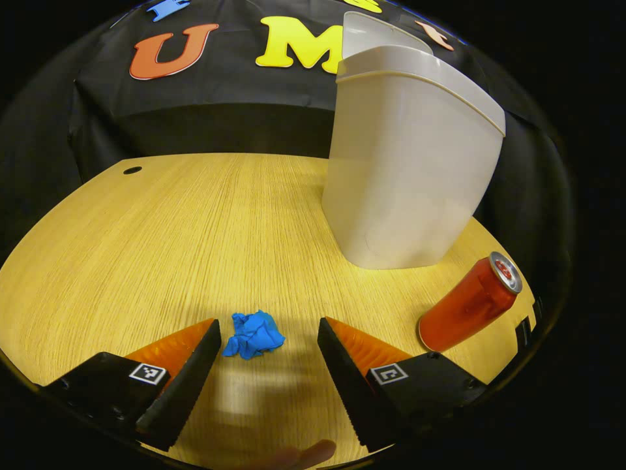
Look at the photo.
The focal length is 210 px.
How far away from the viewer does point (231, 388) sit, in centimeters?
10.0

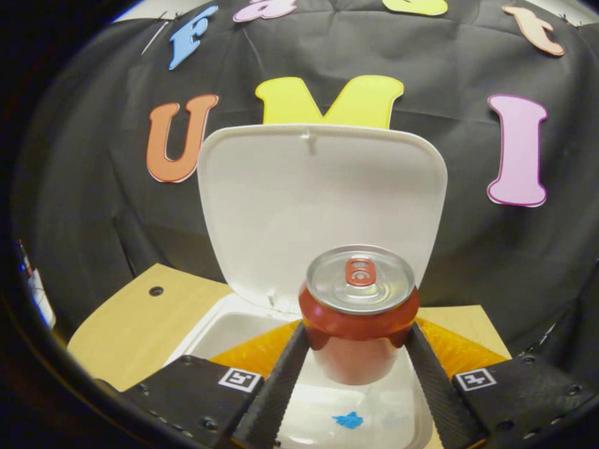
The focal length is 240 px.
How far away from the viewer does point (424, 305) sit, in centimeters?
54.7

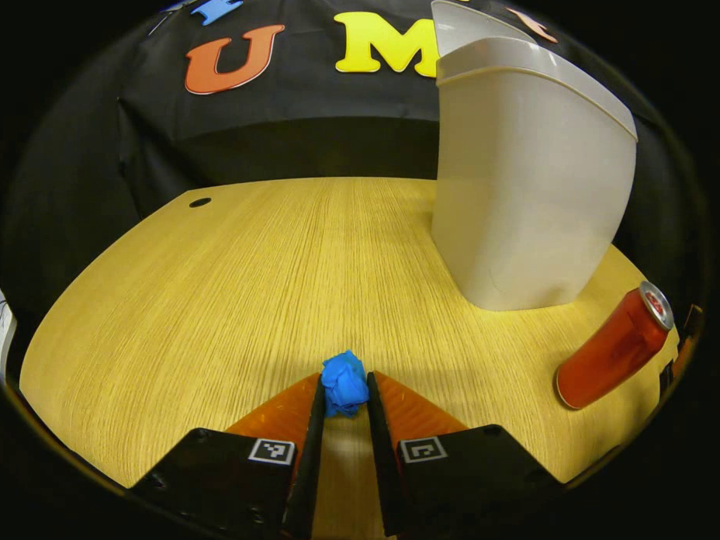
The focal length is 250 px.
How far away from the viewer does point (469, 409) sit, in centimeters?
12.7

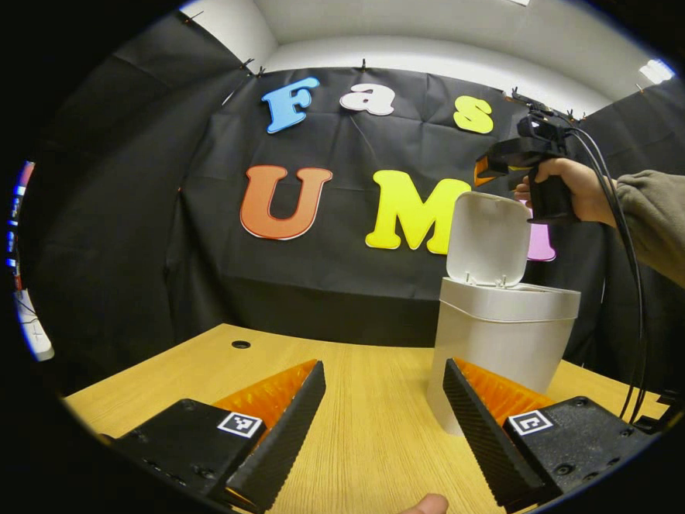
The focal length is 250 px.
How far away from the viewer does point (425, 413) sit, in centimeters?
31.8

